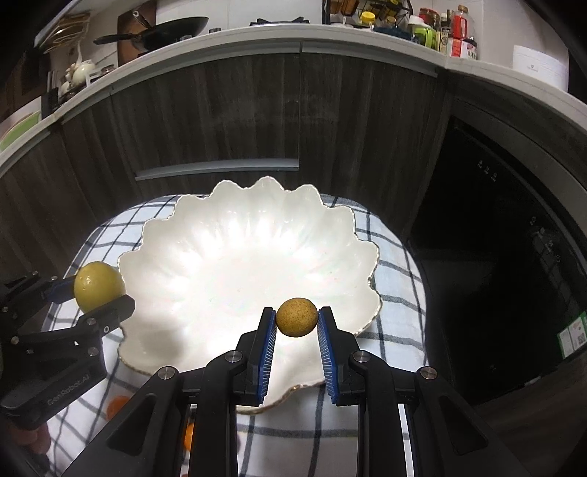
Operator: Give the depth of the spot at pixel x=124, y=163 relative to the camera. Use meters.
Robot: Around 0.578 m
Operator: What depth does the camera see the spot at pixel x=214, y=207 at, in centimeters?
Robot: Around 30.2 cm
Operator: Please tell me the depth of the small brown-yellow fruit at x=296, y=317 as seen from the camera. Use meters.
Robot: Around 0.110 m
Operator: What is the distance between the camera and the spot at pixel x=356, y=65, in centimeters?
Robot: Around 39.1 cm
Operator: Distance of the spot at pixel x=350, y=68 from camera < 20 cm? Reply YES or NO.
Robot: NO
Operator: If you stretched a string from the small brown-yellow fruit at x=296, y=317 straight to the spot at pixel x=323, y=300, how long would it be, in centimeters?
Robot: Around 13.7 cm
